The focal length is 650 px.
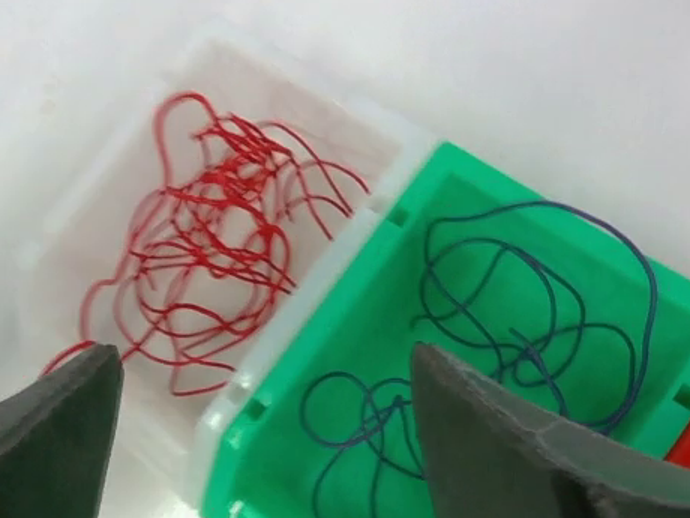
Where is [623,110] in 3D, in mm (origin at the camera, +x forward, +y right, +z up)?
(333, 133, 72)

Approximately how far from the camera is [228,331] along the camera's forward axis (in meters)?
0.318

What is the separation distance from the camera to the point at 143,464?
1.020 ft

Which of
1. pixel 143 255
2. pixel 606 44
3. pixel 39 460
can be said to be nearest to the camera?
pixel 39 460

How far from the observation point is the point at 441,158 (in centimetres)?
25.2

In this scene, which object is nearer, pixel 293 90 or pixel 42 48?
pixel 293 90

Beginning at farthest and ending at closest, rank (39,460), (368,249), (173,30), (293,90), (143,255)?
(173,30) → (143,255) → (293,90) → (368,249) → (39,460)

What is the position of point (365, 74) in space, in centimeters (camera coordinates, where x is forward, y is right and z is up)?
(35.6, 1.0, 9.9)

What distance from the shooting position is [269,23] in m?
0.373

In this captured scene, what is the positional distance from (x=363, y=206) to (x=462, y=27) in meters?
0.157

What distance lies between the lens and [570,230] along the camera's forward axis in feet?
0.784

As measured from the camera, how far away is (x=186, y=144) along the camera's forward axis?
0.296 meters

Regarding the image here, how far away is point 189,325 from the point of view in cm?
32.2

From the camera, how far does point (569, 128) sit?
13.14 inches

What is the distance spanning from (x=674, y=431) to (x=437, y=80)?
0.679 ft

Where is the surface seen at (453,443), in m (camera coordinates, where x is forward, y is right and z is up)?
(0.122, 0.020, -0.034)

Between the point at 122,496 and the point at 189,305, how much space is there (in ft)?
0.330

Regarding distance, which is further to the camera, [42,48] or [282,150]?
[42,48]

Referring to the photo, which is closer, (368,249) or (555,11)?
(368,249)

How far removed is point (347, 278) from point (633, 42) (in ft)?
0.680

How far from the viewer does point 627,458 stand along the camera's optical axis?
86mm

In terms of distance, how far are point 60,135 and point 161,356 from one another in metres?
0.153

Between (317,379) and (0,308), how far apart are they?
20.4 cm
